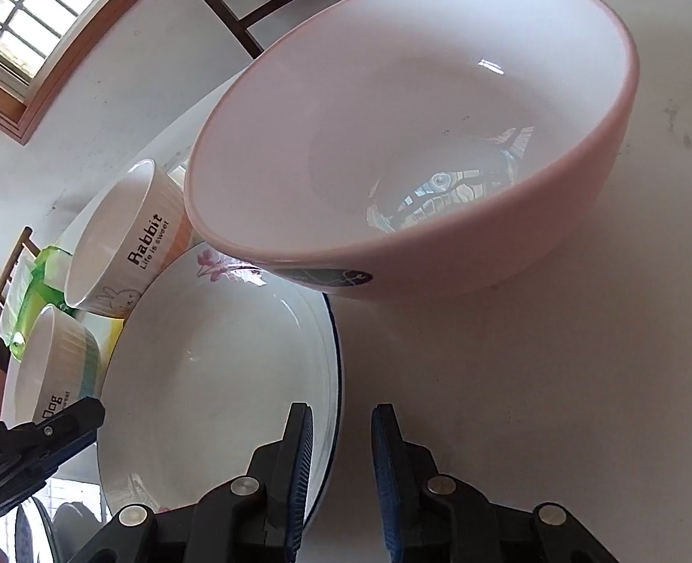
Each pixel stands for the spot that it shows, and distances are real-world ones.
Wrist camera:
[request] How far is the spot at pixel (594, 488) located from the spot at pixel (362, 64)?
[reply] 190 mm
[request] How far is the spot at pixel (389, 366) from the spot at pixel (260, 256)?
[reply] 81 mm
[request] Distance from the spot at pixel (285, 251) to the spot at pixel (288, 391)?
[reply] 89 mm
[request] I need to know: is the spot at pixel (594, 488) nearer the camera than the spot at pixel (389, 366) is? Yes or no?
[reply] yes
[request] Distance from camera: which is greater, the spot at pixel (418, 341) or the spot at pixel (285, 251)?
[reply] the spot at pixel (418, 341)
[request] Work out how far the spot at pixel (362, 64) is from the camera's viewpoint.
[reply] 149 mm
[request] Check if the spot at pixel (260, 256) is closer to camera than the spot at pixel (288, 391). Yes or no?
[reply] yes
